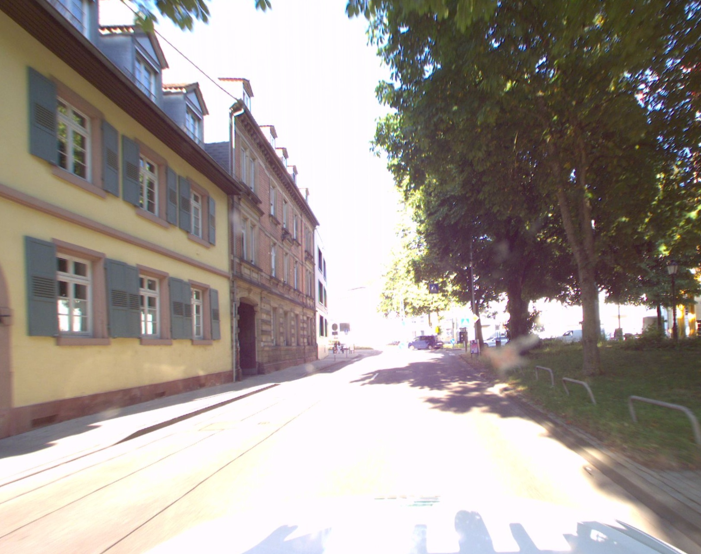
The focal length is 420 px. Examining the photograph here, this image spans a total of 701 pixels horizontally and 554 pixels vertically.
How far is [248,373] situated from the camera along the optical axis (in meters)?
21.2

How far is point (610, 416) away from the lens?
5.97m

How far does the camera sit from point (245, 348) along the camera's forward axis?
21.4 metres

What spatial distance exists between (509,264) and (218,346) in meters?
14.0

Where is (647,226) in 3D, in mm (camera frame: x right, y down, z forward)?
(9928, -1717, 13225)

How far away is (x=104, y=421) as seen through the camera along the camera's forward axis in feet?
29.0

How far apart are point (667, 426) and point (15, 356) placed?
36.0 feet

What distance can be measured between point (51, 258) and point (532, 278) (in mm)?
19778

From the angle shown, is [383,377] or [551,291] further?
[551,291]

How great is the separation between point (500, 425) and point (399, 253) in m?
61.2

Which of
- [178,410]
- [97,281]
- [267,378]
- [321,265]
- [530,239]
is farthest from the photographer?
[321,265]

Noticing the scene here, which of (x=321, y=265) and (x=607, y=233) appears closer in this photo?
(x=607, y=233)

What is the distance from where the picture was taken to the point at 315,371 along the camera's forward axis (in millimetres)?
23127

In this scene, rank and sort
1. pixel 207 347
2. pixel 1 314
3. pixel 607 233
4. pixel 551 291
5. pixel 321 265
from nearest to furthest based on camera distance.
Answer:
pixel 1 314 → pixel 607 233 → pixel 207 347 → pixel 551 291 → pixel 321 265

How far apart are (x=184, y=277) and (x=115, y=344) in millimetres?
3968

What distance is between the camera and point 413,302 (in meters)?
59.5

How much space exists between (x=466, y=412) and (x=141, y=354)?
8.88m

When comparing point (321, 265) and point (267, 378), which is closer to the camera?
point (267, 378)

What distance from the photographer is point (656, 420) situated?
5.24m

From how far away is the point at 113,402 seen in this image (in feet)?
34.9

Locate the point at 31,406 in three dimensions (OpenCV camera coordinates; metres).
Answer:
(-5.99, 2.48, 8.49)

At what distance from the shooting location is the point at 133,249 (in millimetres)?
12290

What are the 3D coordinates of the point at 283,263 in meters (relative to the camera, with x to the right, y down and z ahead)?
(-3.90, -0.72, 26.50)
